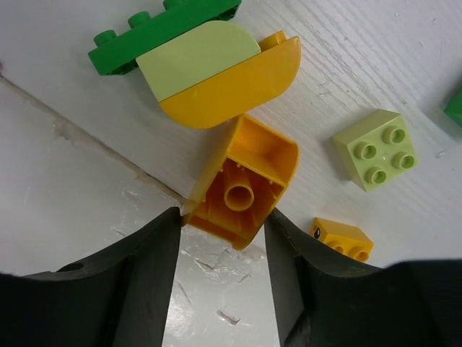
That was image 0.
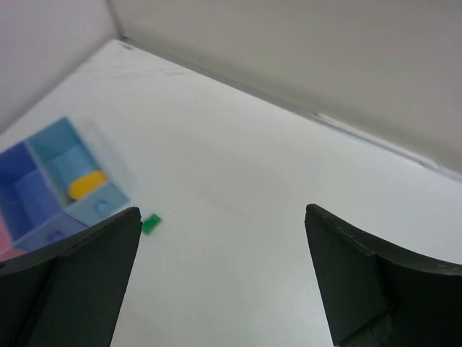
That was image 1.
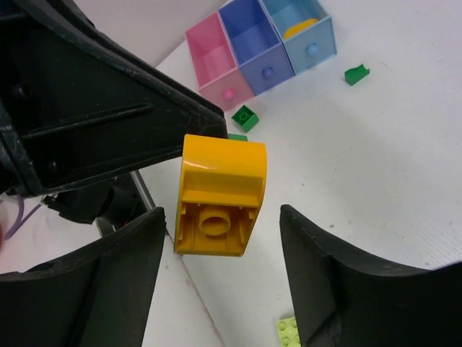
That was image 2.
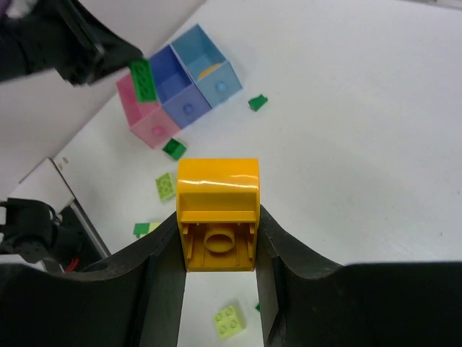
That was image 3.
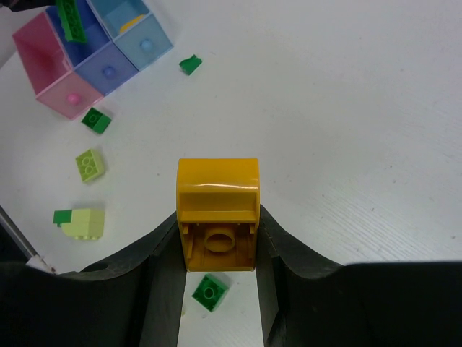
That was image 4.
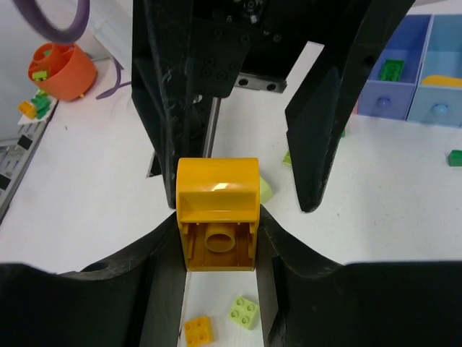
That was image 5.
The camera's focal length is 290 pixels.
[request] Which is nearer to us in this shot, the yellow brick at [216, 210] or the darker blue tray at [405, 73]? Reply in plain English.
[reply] The yellow brick at [216, 210] and the darker blue tray at [405, 73] differ in depth, and the closer of them is the yellow brick.
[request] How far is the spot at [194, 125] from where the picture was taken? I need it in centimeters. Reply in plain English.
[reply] The spot at [194, 125] lies at roughly 55.0 cm from the camera.
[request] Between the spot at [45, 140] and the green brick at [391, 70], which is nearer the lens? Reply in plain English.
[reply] Weighing the green brick at [391, 70] against the spot at [45, 140] for camera distance, the nearer is the green brick at [391, 70].
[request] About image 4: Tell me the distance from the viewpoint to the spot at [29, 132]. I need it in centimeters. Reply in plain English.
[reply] The camera's distance to the spot at [29, 132] comes out to 51.7 cm.
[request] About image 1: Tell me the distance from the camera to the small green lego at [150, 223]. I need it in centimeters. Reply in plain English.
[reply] From the look of it, the small green lego at [150, 223] is 44.3 cm from the camera.
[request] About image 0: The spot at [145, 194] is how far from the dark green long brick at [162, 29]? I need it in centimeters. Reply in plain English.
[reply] The distance of the dark green long brick at [162, 29] from the spot at [145, 194] is about 8.9 cm.
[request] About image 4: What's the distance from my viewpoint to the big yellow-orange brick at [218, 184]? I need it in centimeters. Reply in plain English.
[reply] Along the camera's viewing axis, the big yellow-orange brick at [218, 184] is 10.8 cm out.
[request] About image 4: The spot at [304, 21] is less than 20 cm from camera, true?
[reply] No
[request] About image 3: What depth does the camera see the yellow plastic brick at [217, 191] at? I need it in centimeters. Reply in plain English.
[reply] The yellow plastic brick at [217, 191] is at a depth of 10.7 cm.
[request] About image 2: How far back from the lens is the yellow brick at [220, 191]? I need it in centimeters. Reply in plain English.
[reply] The z-distance from the camera to the yellow brick at [220, 191] is 10.9 cm.
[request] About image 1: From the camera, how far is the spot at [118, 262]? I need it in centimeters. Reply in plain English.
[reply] Seen from the camera, the spot at [118, 262] lies at a depth of 12.0 cm.
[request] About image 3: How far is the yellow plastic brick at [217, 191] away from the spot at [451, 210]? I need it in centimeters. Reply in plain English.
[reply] Between the yellow plastic brick at [217, 191] and the spot at [451, 210], the distance is 36.6 cm.
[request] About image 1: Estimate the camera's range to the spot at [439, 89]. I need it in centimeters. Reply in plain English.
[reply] The z-distance from the camera to the spot at [439, 89] is 39.1 cm.
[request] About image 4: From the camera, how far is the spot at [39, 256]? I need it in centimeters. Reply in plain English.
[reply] From where the picture was taken, the spot at [39, 256] is about 44.1 cm away.
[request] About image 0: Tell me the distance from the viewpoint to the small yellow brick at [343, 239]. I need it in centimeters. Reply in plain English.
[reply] The camera's distance to the small yellow brick at [343, 239] comes out to 16.6 cm.
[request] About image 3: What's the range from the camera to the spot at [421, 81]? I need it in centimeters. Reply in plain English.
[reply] Looking through the camera, the spot at [421, 81] is about 43.3 cm away.
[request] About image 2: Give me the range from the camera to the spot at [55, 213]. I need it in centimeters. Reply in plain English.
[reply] The depth of the spot at [55, 213] is 62.3 cm.
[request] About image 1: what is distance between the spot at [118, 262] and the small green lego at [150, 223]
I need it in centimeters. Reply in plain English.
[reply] The spot at [118, 262] and the small green lego at [150, 223] sit about 33.4 cm from each other.
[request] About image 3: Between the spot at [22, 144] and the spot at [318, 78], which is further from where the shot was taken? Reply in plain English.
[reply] Between the spot at [318, 78] and the spot at [22, 144], the more distant from the lens is the spot at [22, 144].
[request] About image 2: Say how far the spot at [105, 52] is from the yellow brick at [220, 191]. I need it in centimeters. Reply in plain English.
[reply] A straight line from the spot at [105, 52] to the yellow brick at [220, 191] would be 7.0 cm long.
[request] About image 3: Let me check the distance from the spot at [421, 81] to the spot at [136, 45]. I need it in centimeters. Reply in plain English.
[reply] Measured in 3D, the distance from the spot at [421, 81] to the spot at [136, 45] is 62.9 cm.
